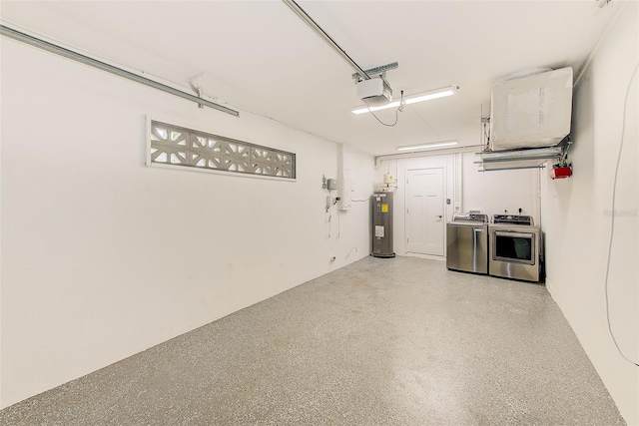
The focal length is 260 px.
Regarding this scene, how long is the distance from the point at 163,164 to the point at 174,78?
2.74 feet

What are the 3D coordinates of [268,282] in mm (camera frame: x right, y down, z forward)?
(-714, 970, 3639)

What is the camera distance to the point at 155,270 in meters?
2.44

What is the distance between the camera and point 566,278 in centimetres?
282

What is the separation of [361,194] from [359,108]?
306 centimetres

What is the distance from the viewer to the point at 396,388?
184 centimetres

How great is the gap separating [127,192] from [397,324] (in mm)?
2907

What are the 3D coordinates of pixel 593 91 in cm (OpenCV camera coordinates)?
(214, -95, 204)

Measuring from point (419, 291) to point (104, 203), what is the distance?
12.6 ft

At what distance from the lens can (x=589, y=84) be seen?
2.14m

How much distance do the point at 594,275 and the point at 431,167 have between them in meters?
4.41

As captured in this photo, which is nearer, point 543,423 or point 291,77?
point 543,423

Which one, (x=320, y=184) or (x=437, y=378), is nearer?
(x=437, y=378)

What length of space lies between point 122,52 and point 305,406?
2940mm

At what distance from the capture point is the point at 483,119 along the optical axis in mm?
3604

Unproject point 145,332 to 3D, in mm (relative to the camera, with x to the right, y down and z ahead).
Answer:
(-1571, 1080, 2363)

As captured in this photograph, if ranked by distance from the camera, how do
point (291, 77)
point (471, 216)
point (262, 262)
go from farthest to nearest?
point (471, 216), point (262, 262), point (291, 77)

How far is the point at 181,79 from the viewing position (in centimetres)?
253

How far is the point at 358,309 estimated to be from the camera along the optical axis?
3.22 m

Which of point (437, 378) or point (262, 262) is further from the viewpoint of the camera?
point (262, 262)

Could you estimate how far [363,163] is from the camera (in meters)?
6.15

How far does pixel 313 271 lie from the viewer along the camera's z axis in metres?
4.51

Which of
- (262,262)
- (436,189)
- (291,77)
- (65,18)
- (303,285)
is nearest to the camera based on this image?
(65,18)
